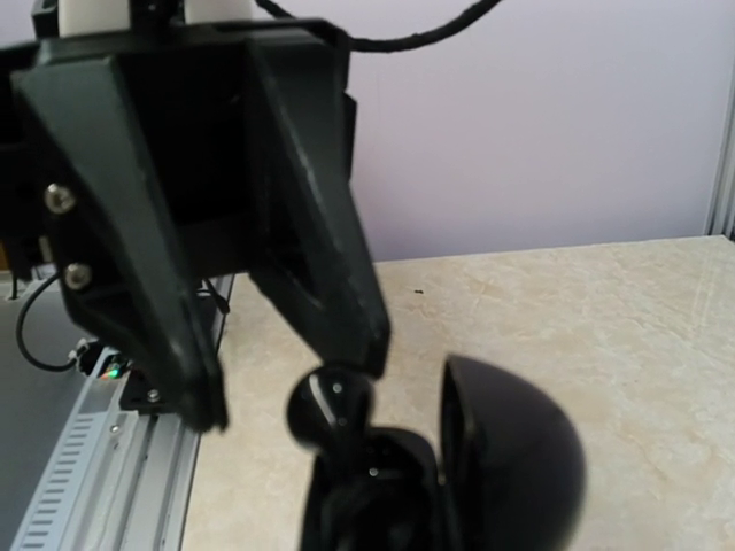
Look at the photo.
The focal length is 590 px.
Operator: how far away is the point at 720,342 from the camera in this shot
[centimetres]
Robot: about 55.4 centimetres
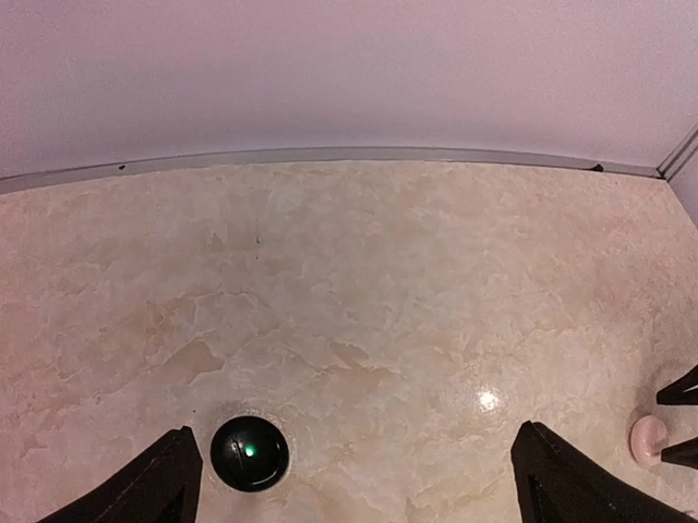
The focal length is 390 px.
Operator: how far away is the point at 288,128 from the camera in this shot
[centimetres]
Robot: about 38.9 centimetres
